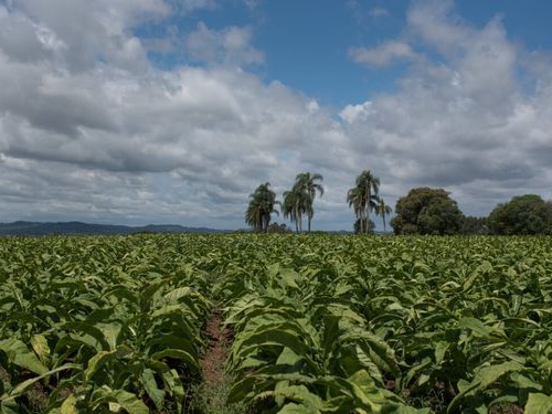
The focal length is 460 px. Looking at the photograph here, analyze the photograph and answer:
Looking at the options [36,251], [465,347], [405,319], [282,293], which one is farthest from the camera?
[36,251]

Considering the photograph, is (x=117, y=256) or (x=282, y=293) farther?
(x=117, y=256)

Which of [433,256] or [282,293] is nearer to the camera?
[282,293]

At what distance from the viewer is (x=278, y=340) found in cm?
325

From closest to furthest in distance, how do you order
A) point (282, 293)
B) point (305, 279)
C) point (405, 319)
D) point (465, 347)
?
1. point (465, 347)
2. point (405, 319)
3. point (282, 293)
4. point (305, 279)

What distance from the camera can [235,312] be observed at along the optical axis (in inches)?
194

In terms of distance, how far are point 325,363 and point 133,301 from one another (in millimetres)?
2486

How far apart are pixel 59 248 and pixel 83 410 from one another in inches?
551

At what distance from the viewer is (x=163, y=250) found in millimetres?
14680

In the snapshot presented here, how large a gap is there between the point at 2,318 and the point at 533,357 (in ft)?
16.6

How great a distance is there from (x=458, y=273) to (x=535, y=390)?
5036 mm

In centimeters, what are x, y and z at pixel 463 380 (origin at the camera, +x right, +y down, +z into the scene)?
(141, 131, 349)

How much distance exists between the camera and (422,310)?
477 cm

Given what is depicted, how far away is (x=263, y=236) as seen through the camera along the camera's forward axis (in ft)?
100

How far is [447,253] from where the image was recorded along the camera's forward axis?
13987 mm

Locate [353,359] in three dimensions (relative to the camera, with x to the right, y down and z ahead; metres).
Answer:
(0.56, 1.09, 3.29)

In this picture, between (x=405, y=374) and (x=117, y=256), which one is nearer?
(x=405, y=374)

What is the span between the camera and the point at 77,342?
393cm

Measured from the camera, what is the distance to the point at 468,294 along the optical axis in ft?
19.9

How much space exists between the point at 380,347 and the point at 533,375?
103 centimetres

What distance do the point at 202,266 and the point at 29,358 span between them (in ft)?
25.4

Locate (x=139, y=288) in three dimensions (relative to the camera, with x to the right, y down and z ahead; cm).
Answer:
(-180, 108, 595)

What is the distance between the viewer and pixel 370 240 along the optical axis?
24213 millimetres
